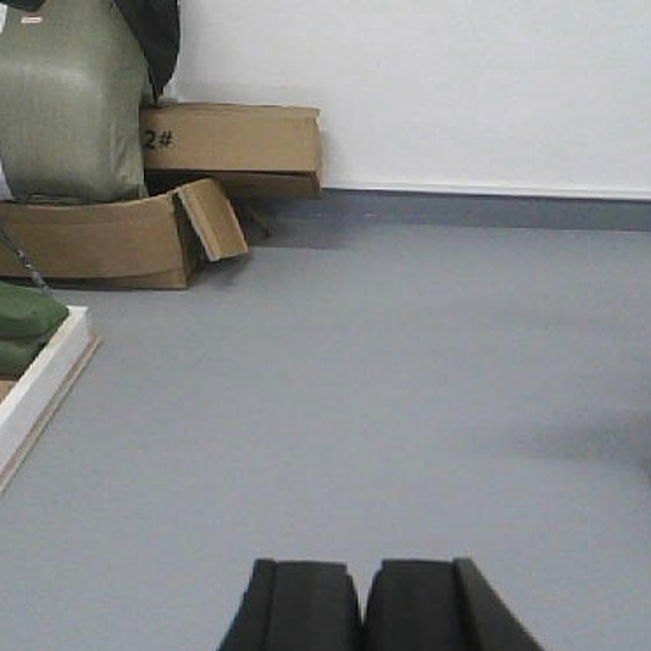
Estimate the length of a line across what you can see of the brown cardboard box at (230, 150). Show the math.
Actual span: about 24.2 cm
Opposite edges: (229, 193), (232, 106)
Span in pixels = sqrt((232 - 229)^2 + (193 - 106)^2) = 87 px
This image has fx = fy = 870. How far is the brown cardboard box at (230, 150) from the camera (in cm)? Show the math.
Distance from the camera = focal length * actual span / span in pixels = 870 * 24.2 / 87 = 242.0 cm
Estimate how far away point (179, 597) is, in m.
1.371
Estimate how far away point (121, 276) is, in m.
2.298
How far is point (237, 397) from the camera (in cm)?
188.7
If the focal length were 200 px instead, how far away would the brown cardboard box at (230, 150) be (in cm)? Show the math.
Distance from the camera = focal length * actual span / span in pixels = 200 * 24.2 / 87 = 55.6 cm
